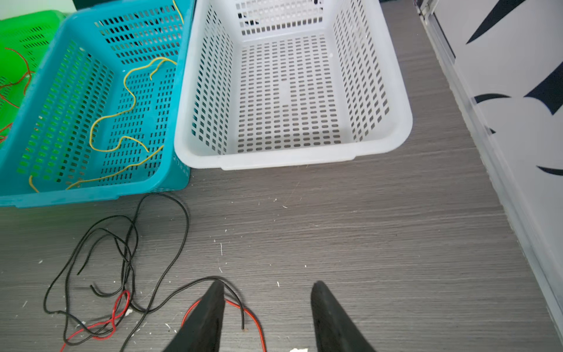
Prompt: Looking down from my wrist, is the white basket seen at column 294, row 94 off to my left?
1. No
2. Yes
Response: 1

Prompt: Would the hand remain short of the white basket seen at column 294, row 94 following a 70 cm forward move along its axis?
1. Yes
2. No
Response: 2

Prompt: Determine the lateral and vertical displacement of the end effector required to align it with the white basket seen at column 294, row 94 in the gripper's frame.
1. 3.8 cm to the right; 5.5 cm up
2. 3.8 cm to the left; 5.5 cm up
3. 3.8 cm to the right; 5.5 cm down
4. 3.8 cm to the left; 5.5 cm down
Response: 1

